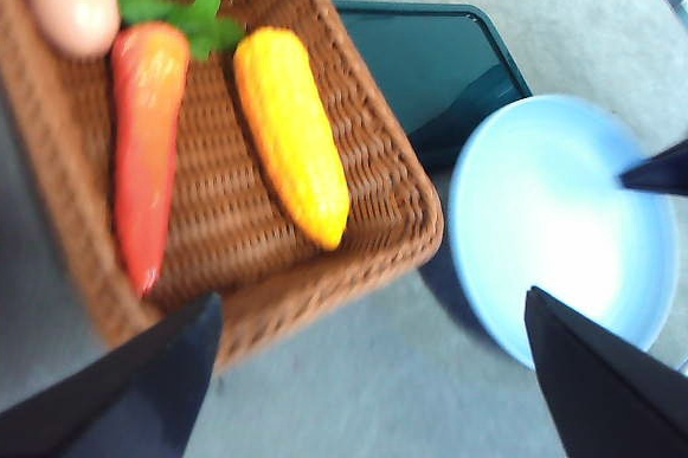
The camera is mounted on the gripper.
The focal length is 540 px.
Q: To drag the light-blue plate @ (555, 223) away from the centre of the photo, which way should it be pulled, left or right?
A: Right.
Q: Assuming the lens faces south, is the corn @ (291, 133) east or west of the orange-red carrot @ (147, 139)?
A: West.
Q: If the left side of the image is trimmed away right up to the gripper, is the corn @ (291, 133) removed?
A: Yes.
